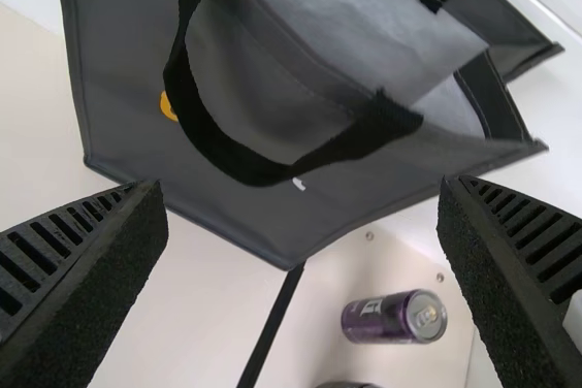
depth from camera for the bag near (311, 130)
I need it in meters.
About 0.245 m.

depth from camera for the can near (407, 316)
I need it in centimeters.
About 43.1 cm.

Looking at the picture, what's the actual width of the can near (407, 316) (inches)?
About 2.0 in.

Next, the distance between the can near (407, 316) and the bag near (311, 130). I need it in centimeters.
About 27.7 cm.

